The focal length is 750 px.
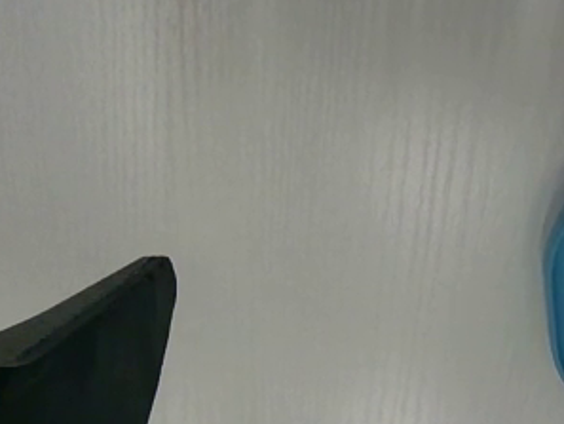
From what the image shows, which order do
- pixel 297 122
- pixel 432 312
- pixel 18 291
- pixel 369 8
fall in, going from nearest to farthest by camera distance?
pixel 369 8, pixel 297 122, pixel 432 312, pixel 18 291

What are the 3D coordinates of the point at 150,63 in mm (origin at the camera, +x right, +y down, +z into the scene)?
(-41, -47, 241)

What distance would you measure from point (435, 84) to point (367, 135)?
0.03 metres

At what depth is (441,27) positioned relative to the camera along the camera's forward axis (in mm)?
218

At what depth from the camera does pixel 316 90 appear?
234mm

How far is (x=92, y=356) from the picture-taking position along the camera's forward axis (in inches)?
4.56

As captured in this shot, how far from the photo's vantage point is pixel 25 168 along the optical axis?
10.51 inches

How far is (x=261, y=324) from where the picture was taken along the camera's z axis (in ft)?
0.91

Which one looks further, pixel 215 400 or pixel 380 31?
pixel 215 400

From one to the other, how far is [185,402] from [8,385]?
214mm

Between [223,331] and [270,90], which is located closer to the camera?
[270,90]

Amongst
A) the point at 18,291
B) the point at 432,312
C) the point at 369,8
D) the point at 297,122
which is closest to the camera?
the point at 369,8

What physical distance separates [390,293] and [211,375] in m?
0.08

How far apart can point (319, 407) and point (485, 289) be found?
0.08 m

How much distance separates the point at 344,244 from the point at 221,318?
0.06m

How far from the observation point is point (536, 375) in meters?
0.27

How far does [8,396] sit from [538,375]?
0.22m

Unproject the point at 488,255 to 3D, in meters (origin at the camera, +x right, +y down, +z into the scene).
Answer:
(0.071, 0.015, 0.248)

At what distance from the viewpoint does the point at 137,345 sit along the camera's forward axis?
0.445 ft

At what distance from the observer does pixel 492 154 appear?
9.15 inches

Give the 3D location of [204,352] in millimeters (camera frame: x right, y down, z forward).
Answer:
(-28, 52, 288)

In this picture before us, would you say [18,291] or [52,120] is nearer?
[52,120]

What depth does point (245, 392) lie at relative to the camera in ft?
0.96
